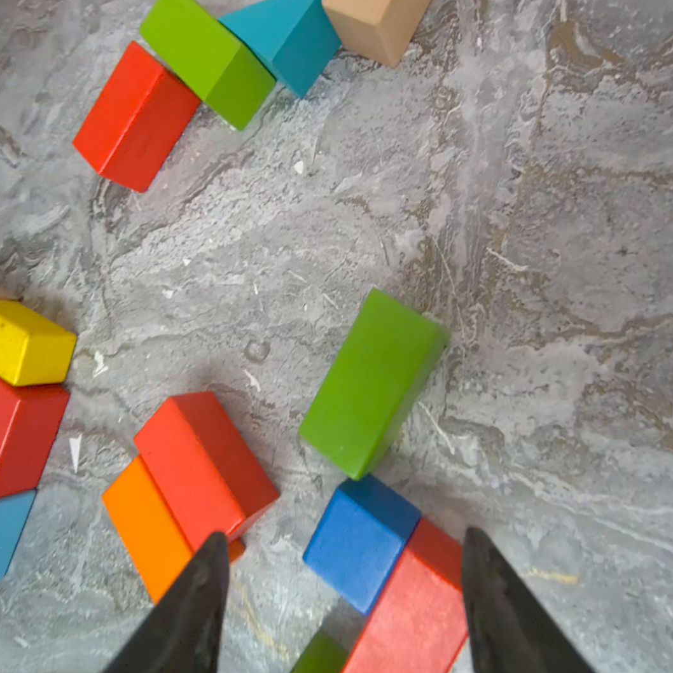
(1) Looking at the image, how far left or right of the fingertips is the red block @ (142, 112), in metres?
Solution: Left 0.104 metres.
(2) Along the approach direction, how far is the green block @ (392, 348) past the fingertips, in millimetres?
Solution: 71 millimetres.
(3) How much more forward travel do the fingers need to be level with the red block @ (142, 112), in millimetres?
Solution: 166 millimetres.
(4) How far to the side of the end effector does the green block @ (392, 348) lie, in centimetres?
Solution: Right 1.5 centimetres.
